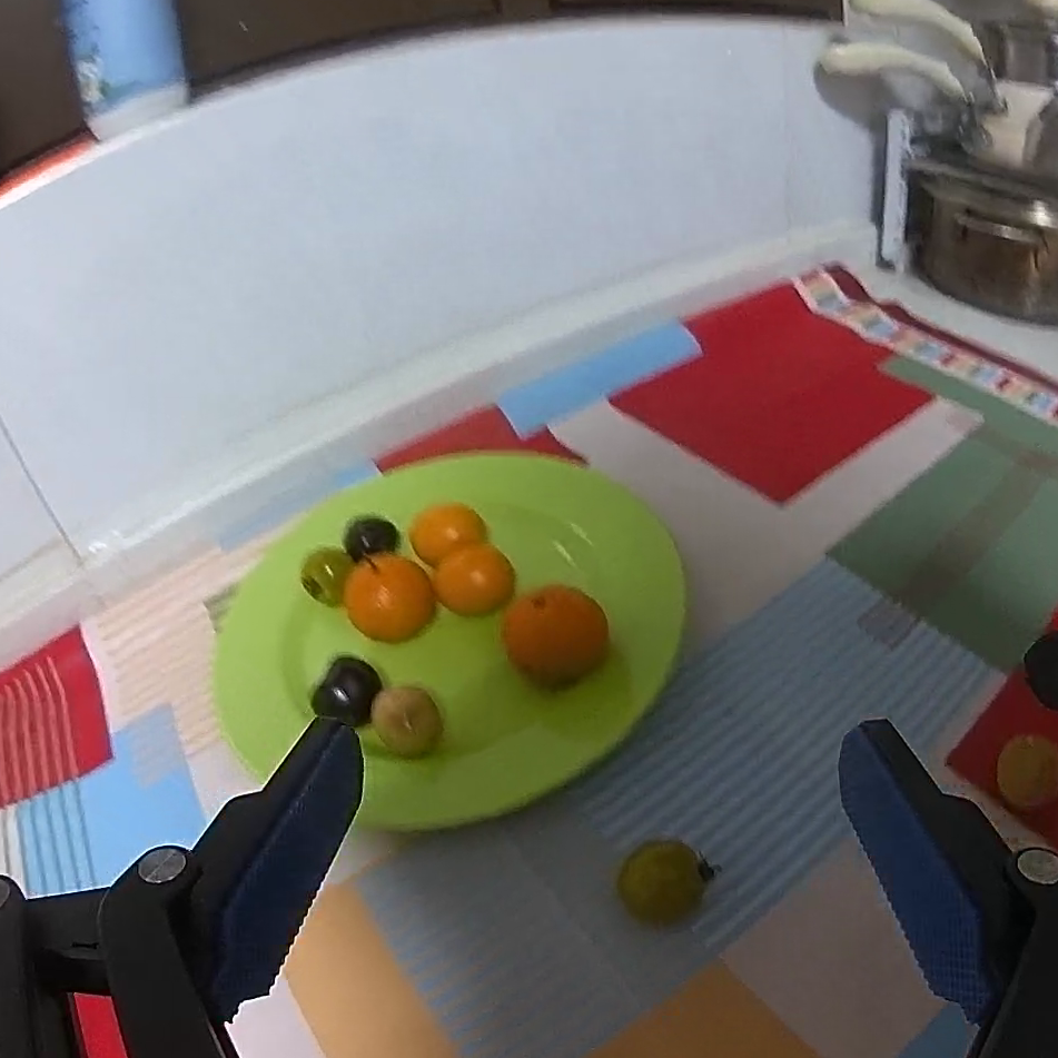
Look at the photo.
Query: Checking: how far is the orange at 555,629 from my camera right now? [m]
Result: Approximately 0.255 m
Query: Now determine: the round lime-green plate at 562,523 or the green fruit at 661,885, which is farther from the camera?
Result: The round lime-green plate
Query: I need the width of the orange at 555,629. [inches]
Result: Approximately 1.6 in
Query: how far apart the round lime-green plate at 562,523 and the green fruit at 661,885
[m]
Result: Approximately 0.191 m
